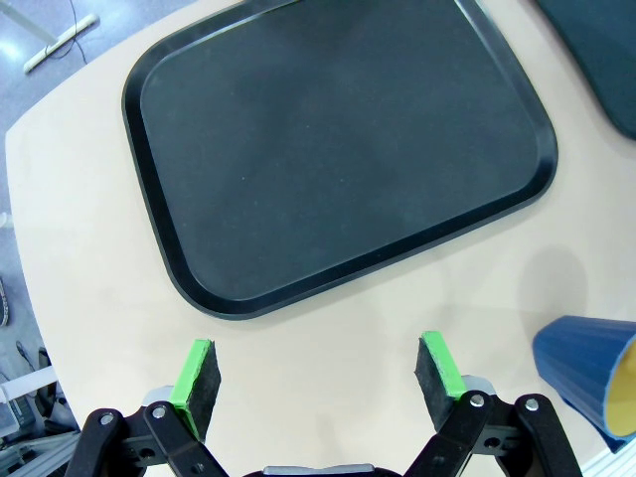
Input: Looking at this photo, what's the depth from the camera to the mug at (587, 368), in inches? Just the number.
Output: 7.0
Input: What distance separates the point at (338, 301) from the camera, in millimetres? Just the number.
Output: 277
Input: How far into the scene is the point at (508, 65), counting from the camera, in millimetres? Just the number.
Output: 266
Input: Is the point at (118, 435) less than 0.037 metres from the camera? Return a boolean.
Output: False
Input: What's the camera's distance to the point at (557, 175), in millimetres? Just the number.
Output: 268
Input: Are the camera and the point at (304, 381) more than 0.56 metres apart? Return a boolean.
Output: False
